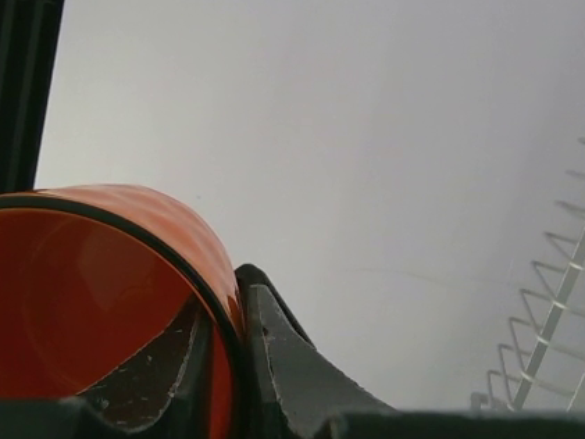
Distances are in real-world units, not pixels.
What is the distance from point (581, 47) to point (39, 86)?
223.6cm

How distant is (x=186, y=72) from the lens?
28.94 inches

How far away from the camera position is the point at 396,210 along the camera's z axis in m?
0.679

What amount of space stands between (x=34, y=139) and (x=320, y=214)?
2051 mm

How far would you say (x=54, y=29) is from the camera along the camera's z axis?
2240mm

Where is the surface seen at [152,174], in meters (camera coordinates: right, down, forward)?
(-0.203, -0.065, 0.775)

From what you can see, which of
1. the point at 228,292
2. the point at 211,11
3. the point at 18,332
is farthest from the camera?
the point at 211,11

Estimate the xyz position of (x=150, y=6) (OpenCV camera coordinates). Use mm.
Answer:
(-196, -295, 735)

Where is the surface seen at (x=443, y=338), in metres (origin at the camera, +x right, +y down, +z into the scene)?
(0.185, 0.146, 0.685)

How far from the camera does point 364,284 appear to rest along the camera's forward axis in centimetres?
70.5

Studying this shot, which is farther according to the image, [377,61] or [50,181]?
[50,181]

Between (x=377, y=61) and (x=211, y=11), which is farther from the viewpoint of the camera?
(x=211, y=11)

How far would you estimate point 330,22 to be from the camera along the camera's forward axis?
668mm

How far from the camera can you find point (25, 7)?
2075mm

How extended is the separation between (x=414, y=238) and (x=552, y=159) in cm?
17.3

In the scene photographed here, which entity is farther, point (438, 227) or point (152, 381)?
point (438, 227)

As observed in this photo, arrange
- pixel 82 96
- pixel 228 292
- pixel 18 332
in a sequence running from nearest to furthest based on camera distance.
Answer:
pixel 228 292 < pixel 18 332 < pixel 82 96

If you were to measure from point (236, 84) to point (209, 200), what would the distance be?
163mm

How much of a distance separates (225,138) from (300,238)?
0.169 metres

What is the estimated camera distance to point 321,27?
67.2 cm

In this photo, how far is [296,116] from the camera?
27.54 inches

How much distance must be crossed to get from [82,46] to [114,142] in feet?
0.487

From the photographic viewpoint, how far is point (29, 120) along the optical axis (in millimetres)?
2294
